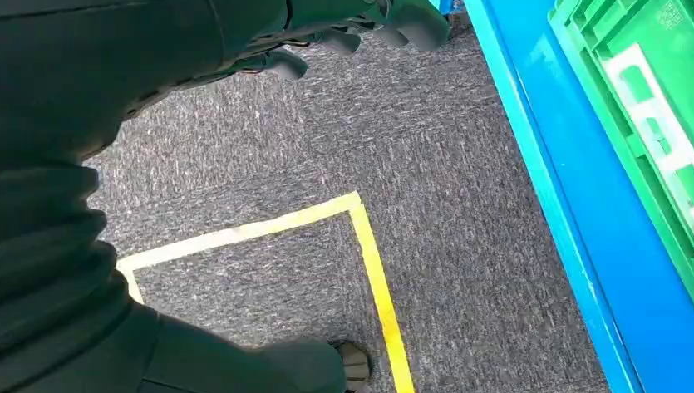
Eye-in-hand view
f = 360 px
For this image, determine the depth of the point at (581, 337).
About 43.3cm.

Tell me the distance between the point at (457, 296) and the point at (264, 159).
About 33.9cm.

Depth to the point at (292, 226), please.
About 52.0cm.

